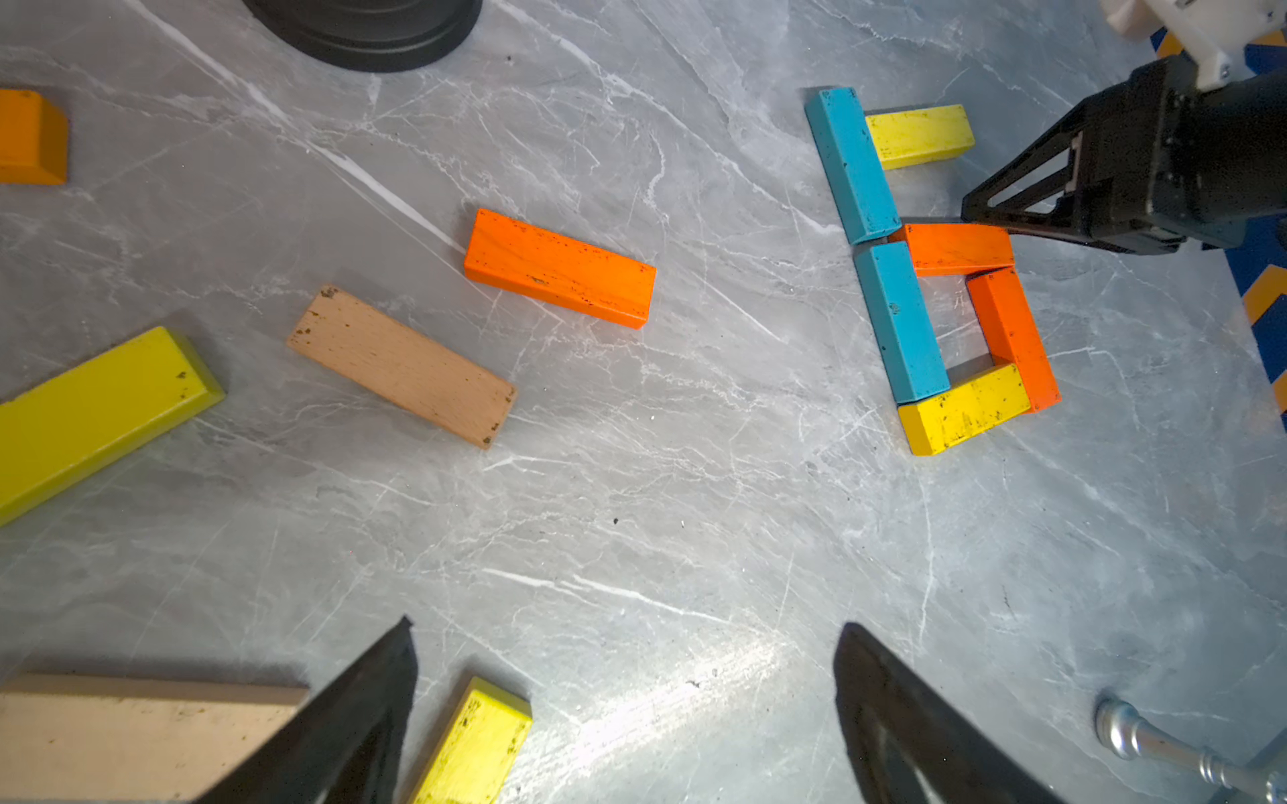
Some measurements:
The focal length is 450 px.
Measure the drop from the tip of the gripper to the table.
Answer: ~4.7 in.
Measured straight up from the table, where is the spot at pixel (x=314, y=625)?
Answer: ~0.0 in.
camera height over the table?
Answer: ~8.5 in.
